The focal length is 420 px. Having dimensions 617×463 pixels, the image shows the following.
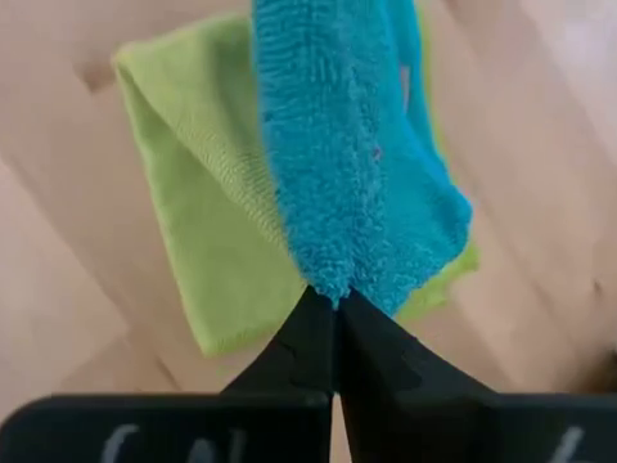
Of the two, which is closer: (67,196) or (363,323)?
(363,323)

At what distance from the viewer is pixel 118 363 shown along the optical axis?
188 millimetres

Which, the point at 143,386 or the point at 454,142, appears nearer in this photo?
the point at 143,386

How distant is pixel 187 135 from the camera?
0.174 metres

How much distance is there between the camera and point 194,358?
197mm

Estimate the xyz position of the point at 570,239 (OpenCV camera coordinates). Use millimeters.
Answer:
(159, 5, 258)

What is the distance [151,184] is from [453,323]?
0.571 ft

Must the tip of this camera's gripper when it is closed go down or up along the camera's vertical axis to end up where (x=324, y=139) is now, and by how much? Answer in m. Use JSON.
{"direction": "up", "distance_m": 0.046}

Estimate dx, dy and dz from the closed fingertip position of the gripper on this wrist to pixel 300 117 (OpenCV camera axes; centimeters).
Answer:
(-1.1, -5.2, 1.5)

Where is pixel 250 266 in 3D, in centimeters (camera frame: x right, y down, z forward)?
(-2.8, 1.7, 20.2)

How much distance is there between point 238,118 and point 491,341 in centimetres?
18.4

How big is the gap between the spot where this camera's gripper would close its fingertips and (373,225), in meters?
0.033

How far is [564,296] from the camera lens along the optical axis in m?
0.255

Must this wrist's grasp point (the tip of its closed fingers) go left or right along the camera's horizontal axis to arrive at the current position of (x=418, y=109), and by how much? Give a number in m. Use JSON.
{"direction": "right", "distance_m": 0.047}

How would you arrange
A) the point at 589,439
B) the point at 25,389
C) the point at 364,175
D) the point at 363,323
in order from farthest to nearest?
the point at 25,389 > the point at 364,175 > the point at 363,323 > the point at 589,439

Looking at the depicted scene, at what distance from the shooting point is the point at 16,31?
0.593ft

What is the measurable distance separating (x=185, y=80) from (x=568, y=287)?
24.4cm

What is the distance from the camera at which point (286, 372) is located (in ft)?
0.209

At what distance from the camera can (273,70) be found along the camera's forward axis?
124 mm

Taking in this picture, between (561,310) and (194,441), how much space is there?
272mm

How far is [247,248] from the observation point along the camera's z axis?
7.94 inches

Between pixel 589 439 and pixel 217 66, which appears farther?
pixel 217 66

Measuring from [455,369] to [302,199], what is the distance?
2.63 inches

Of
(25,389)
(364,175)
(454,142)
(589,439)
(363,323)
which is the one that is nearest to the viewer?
(589,439)

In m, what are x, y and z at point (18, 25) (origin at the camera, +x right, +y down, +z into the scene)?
(-0.128, -0.091, 0.181)

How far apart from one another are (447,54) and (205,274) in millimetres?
181

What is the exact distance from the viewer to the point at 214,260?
197 mm
